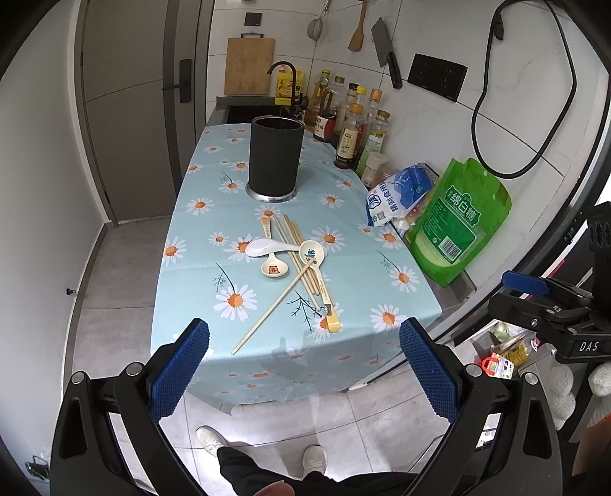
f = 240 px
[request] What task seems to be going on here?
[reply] Putting spoons and chopsticks into a holder
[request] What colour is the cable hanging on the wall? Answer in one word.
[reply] Black
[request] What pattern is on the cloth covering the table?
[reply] It has white daisies with orange centres on a light blue background.
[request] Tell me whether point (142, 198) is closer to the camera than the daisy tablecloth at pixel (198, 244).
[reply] no
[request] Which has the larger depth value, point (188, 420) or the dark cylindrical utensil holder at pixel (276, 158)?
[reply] point (188, 420)
